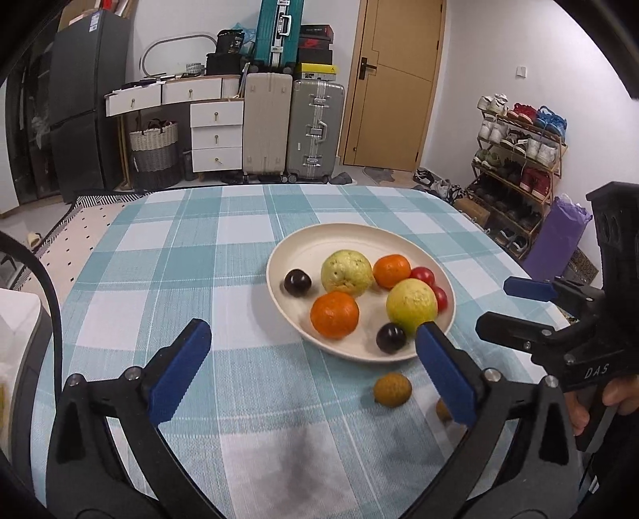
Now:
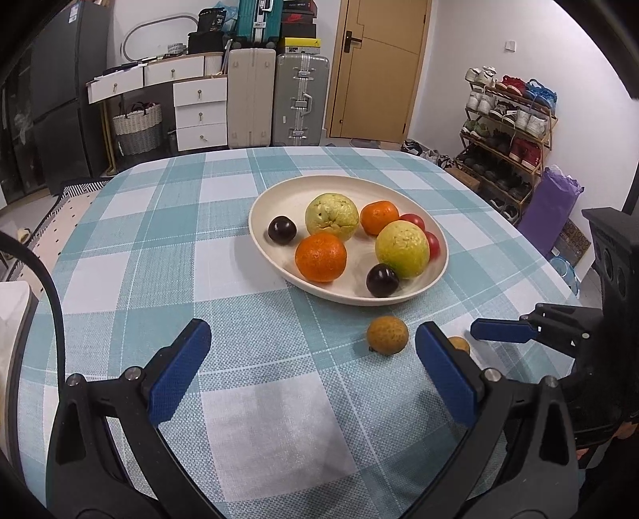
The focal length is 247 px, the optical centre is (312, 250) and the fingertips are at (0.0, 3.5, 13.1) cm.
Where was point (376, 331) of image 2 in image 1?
[383, 388]
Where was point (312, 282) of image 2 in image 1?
[325, 338]
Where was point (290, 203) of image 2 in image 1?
[305, 252]
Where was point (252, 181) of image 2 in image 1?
[268, 223]
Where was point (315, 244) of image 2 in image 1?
[330, 304]
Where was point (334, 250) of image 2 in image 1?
[348, 310]
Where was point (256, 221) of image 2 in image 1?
[273, 272]
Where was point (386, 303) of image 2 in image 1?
[393, 361]
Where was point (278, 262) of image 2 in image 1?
[293, 317]
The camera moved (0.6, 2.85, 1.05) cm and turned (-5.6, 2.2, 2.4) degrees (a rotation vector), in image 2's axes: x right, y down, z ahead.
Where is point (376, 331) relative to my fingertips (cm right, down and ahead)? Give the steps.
In image 1: (383, 388)
Lens distortion: too large to triangulate
Depth by eye ≈ 15.1 cm
Right of the camera ≈ 4.2 cm
Down from the camera ≈ 5.4 cm
From the fingertips = (right, down, depth) − fingertips = (4.2, 5.4, 15.1) − (0.0, 3.5, 13.1) = (4.2, 1.9, 2.0) cm
Is that point where the fingertips would close? no
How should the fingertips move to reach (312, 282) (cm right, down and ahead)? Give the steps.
In image 1: (325, 338)
Lens distortion: too large to triangulate
Depth by eye ≈ 19.8 cm
Right of the camera = (x − centre x) × depth ÷ focal length = (312 − 312) × 19.8 ÷ 247 = 0.0 cm
Down from the camera = (y − centre y) × depth ÷ focal length = (282 − 250) × 19.8 ÷ 247 = 2.6 cm
From the fingertips = (right, down, depth) − fingertips = (0.0, 2.6, 19.8) − (0.0, 3.5, 13.1) = (0.0, -0.9, 6.7) cm
Is that point where the fingertips would close? no
